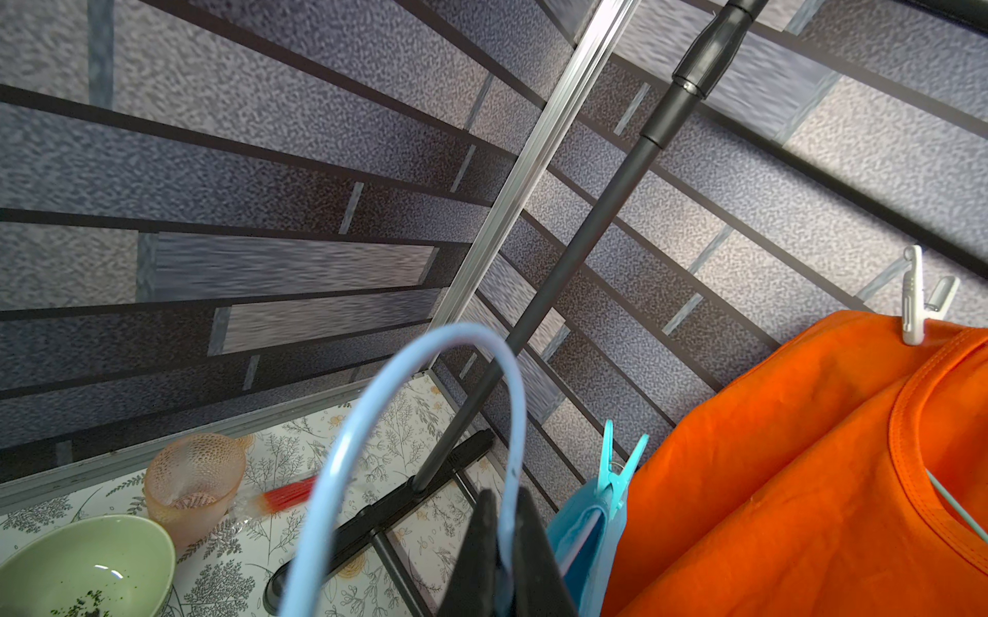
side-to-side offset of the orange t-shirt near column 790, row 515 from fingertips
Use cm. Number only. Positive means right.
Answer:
24.3
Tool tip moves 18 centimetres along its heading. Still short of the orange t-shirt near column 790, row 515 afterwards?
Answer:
no
